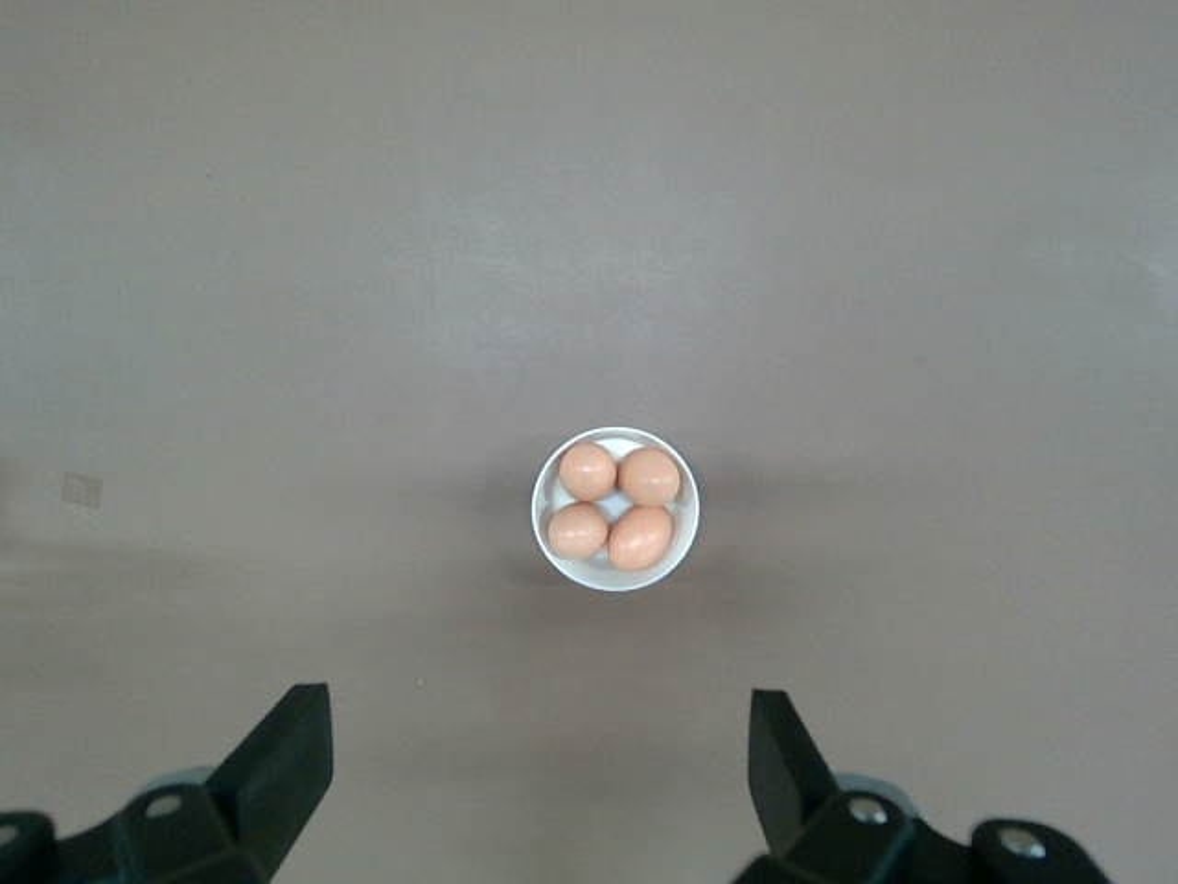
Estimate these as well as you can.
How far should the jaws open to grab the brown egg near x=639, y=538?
It's about 4.4 centimeters across.
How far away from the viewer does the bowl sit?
52.5 centimeters or so.
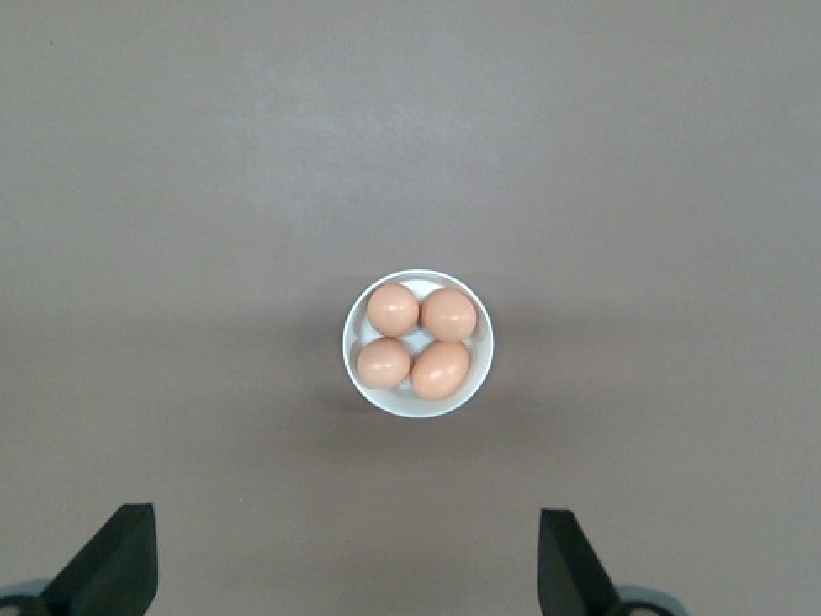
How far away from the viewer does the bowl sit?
53.0 centimeters or so.
